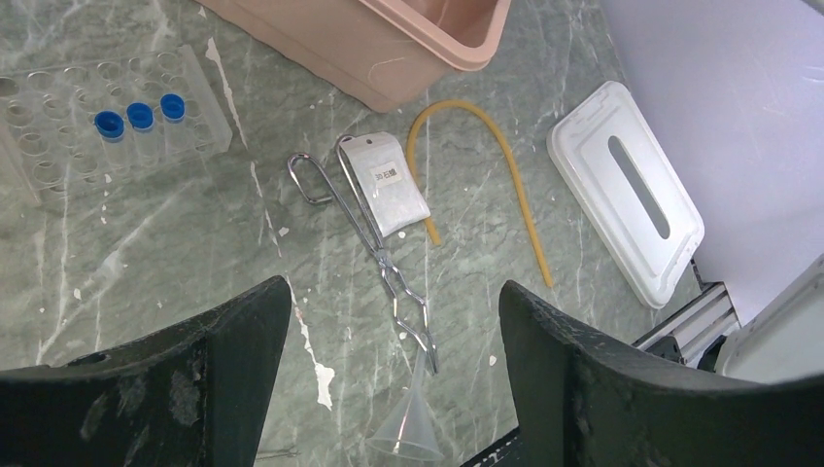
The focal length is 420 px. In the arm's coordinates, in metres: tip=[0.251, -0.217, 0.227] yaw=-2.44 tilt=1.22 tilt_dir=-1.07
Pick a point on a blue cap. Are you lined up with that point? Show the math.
Blue cap: at (173, 107)
Going straight down, the gripper lands at: (268, 321)
Gap right in the image ≈ -0.086 m
Gap up in the image ≈ 0.118 m
Image right, in the arm's axes = (cos(yaw), sin(yaw)) = (cos(-2.44), sin(-2.44)) = (-0.764, -0.645)
Image up, in the arm's axes = (-sin(yaw), cos(yaw)) = (0.645, -0.764)
Move = gap right × image right + gap up × image up = -0.086 × (-0.764, -0.645) + 0.118 × (0.645, -0.764) = (0.142, -0.035) m
New position = tip + move = (0.251, -0.217) + (0.142, -0.035) = (0.393, -0.252) m
Distance to move = √(0.142² + (-0.035)²) = 0.146 m
Lined up (within 0.02 m)? 0.146 ≥ 0.02, so no
